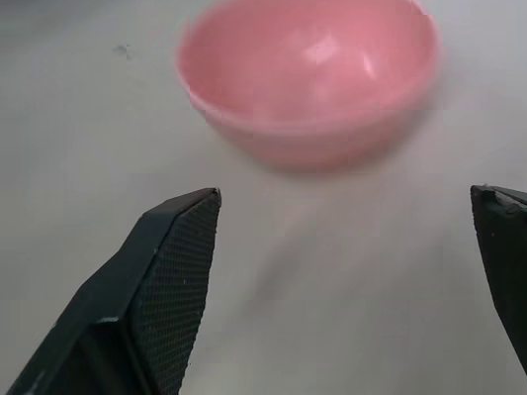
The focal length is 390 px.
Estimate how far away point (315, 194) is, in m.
0.194
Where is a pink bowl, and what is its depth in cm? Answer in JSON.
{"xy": [308, 68], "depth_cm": 24.0}
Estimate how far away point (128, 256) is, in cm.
6.7
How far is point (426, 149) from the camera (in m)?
0.206
